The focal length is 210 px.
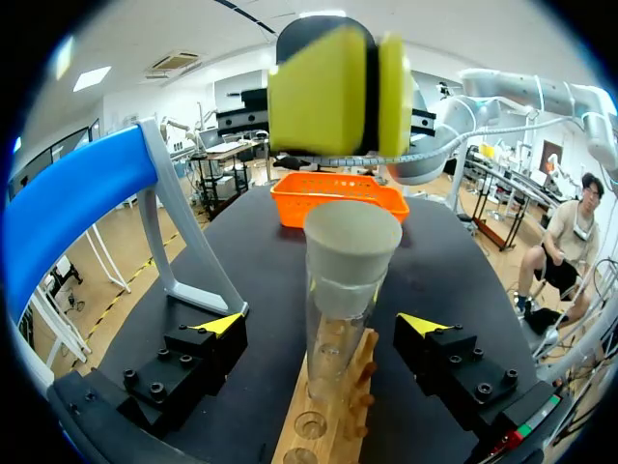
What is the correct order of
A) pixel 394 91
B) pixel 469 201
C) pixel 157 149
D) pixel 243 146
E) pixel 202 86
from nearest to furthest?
pixel 394 91
pixel 157 149
pixel 243 146
pixel 469 201
pixel 202 86

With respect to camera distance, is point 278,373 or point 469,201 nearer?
point 278,373

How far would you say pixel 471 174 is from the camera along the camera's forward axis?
3655 millimetres

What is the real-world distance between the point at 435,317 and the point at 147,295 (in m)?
0.491

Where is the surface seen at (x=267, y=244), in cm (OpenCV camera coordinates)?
(-10.3, 0.5, 40.8)

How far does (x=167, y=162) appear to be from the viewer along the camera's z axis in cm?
15.3

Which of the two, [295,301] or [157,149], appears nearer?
[157,149]

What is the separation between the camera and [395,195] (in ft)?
1.583

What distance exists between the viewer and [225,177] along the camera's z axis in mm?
2414

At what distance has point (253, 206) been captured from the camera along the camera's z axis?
554 mm

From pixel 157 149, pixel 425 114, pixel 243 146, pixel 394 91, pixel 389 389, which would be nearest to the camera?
pixel 394 91

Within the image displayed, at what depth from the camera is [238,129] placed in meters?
0.111

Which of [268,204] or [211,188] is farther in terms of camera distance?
[211,188]

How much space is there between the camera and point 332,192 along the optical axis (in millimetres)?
530

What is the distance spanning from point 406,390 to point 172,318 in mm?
340

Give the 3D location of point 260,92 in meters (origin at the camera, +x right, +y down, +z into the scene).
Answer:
(-0.036, -0.093, 0.099)

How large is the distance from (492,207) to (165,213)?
531.9cm

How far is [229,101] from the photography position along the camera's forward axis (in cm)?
443.2

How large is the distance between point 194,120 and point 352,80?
20.456 feet

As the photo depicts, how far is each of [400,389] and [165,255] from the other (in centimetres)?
36.5

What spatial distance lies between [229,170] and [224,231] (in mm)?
2637

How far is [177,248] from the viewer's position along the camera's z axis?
64.88 inches

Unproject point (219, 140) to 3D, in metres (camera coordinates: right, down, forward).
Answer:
(-1.112, -1.133, 1.906)
